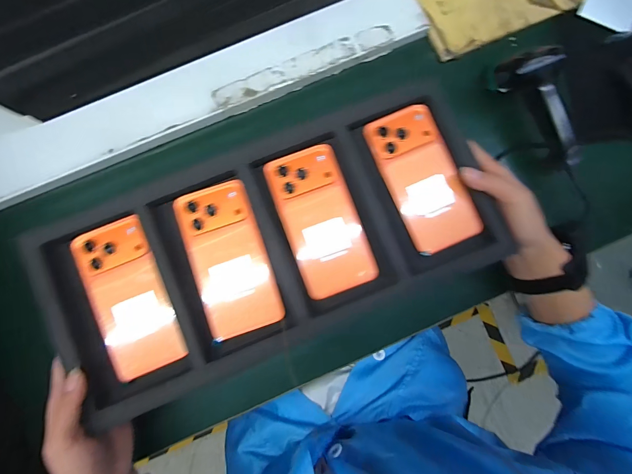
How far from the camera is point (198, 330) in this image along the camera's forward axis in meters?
0.336

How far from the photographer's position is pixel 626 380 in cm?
34.5

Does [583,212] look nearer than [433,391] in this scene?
Yes

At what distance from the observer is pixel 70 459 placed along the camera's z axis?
30.3cm

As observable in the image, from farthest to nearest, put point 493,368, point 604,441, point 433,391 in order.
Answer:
point 493,368
point 433,391
point 604,441

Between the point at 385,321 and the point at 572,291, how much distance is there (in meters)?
0.210

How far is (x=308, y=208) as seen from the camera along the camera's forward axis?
1.179 feet

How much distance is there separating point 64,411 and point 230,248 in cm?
21.5

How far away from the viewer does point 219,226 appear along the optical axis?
353 mm

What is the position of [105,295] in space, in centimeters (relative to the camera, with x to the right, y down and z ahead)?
(-22.6, 6.3, 34.5)

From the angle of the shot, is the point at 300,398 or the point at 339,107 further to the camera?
the point at 300,398

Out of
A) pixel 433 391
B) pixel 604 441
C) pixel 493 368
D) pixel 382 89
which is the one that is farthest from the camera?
pixel 493 368

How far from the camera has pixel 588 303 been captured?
365mm

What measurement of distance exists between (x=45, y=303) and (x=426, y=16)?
0.597 meters

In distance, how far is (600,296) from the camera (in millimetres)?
796

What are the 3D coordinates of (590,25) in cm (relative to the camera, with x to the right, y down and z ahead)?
(39.7, -30.6, 46.5)

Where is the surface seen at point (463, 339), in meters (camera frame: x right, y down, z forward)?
(0.541, 0.377, 1.181)

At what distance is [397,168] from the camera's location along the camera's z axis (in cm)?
36.5

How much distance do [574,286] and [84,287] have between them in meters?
0.536

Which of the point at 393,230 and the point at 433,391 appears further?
the point at 433,391

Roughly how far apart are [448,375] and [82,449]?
1.588 feet

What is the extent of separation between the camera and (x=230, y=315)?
0.348 m

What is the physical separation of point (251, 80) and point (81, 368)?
38.8 cm
